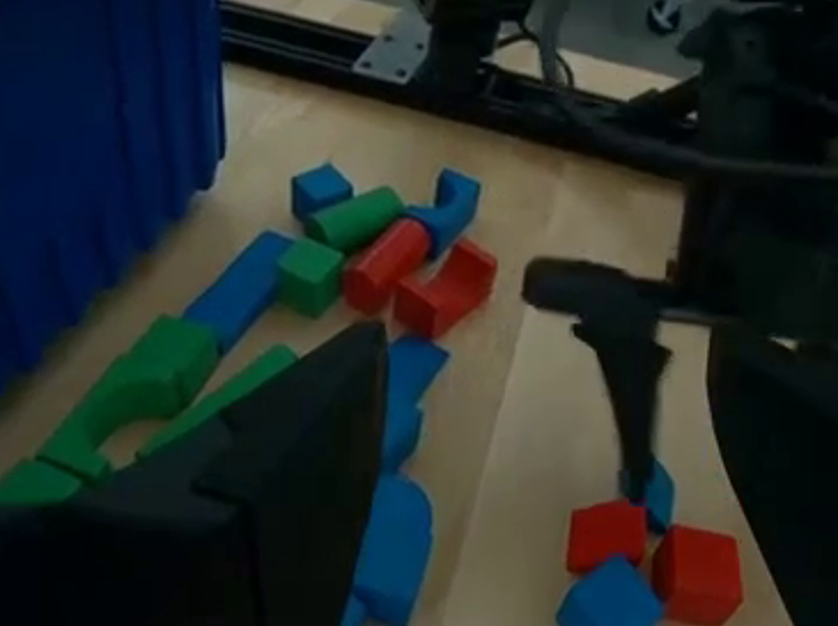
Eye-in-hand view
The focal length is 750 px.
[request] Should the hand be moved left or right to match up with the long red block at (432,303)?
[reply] left
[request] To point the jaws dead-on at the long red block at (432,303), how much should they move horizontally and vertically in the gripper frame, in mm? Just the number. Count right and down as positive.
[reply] (-42, 129)
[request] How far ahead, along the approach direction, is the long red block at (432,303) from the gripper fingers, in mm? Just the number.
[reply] 286
